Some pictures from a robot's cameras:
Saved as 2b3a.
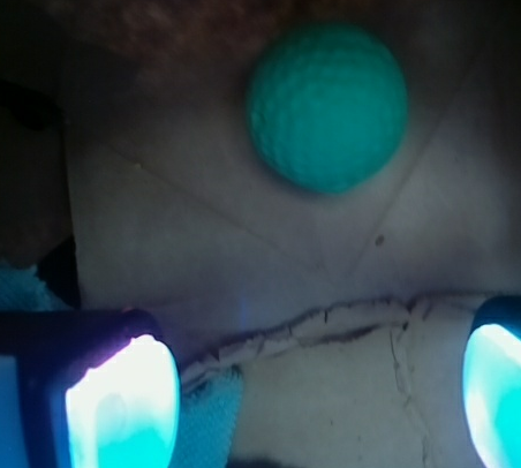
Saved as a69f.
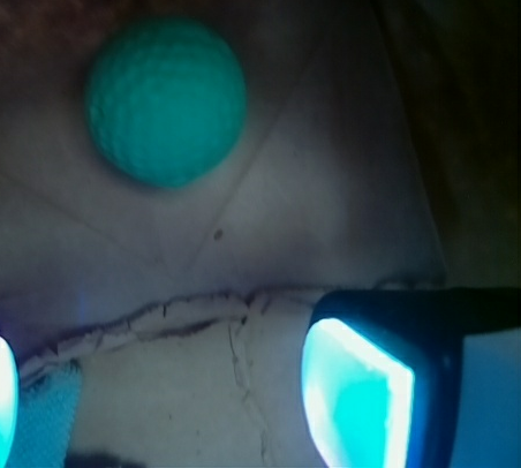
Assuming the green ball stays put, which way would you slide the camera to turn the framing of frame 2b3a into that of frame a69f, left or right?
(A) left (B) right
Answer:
B
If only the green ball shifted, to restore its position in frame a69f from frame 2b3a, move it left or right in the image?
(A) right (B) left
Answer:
B
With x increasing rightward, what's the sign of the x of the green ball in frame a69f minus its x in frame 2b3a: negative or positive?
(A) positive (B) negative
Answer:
B
